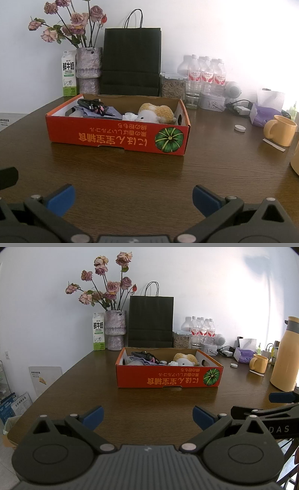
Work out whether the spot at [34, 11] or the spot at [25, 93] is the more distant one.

the spot at [25, 93]

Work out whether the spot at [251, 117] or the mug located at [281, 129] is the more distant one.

the spot at [251, 117]

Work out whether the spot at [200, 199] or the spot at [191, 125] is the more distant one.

the spot at [191, 125]

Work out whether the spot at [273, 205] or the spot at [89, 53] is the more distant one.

the spot at [89, 53]

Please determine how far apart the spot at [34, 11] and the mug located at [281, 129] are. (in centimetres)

about 135.5 centimetres

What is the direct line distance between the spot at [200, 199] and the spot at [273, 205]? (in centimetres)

about 5.7 centimetres

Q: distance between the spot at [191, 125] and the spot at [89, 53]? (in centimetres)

about 54.9 centimetres

